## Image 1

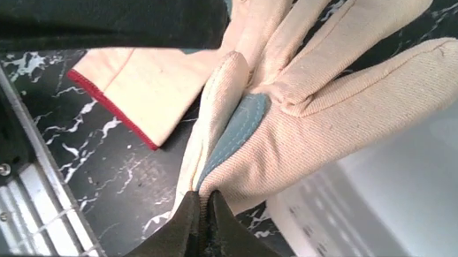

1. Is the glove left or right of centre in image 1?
left
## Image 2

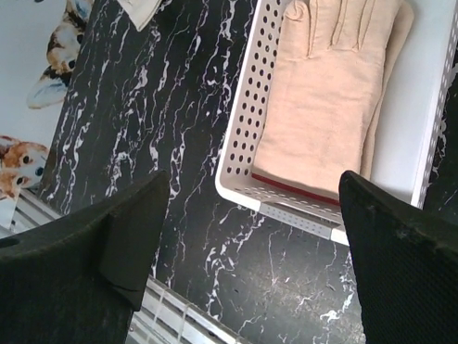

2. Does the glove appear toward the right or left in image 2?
right
